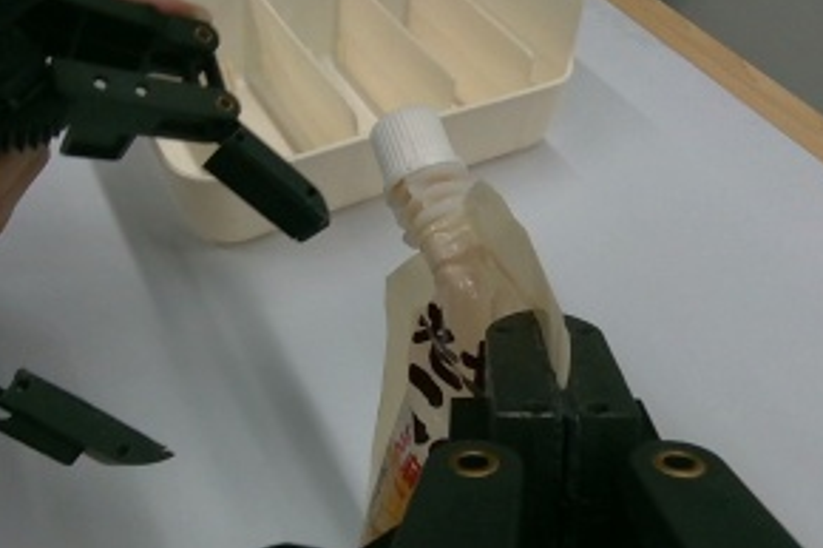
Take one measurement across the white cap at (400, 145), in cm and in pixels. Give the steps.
Real size ≈ 1.6 cm
Edges: (376, 153), (444, 131)
Size in the image = sqrt((444 - 376)^2 + (153 - 131)^2) = 71 px
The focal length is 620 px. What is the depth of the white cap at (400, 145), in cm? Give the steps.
Distance = focal length * real size / size in the image = 620 * 1.6 / 71 = 14.0 cm
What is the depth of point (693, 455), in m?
0.07
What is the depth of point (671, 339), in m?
0.30
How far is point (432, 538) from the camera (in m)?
0.06
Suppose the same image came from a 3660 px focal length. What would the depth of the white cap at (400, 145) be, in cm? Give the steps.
Distance = focal length * real size / size in the image = 3660 * 1.6 / 71 = 82.5 cm
